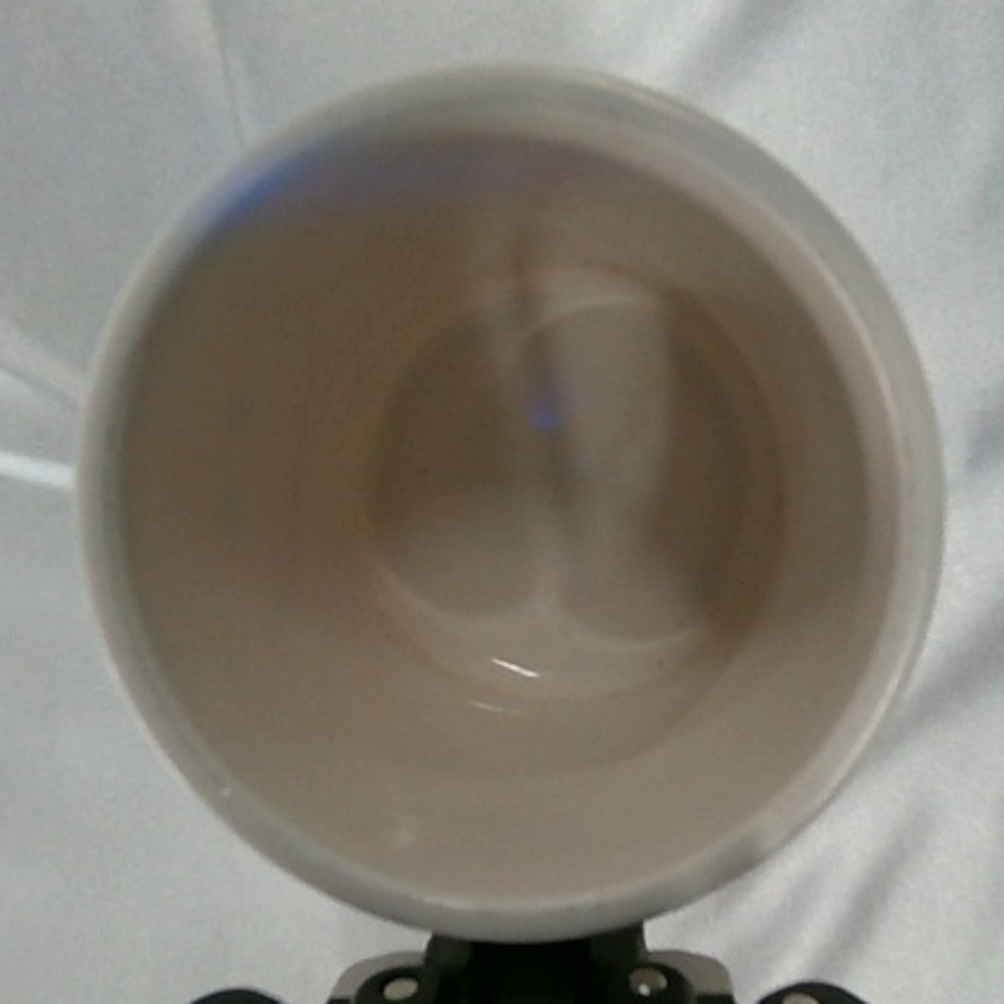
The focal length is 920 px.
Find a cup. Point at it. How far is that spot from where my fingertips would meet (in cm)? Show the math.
Where the fingertips would meet: at (548, 907), depth: about 16.4 cm
Cup: at (511, 452), depth: about 17.6 cm
Forward = object depth - fingertip depth = 17.6 - 16.4 = 1.2 cm
Right of the fingertips: about -0.8 cm
Down from the fingertips: about -8.3 cm
Total distance = sqrt(forward^2 + right^2 + down^2) = sqrt(1.2^2 + (-0.8)^2 + (-8.3)^2) = 8.4 cm
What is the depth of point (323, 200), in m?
0.116
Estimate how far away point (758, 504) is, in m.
0.175
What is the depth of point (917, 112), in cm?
20.0
